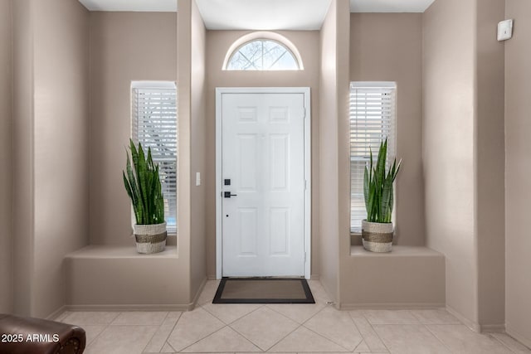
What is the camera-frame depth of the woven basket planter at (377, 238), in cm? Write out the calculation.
Edge pixels: (377, 222), (377, 252)
Real span parallel to the image plane ≈ 27.0 cm
Span in pixels = 252 - 222 = 30 px
Focal length ≈ 290 px
Depth = focal length * real span / span in pixels = 290 * 27.0 / 30 = 261.0 cm
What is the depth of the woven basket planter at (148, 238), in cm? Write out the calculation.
Edge pixels: (133, 234), (167, 234)
Real span parallel to the image plane ≈ 29.2 cm
Span in pixels = 167 - 133 = 34 px
Depth = focal length * real span / span in pixels = 290 * 29.2 / 34 = 249.1 cm
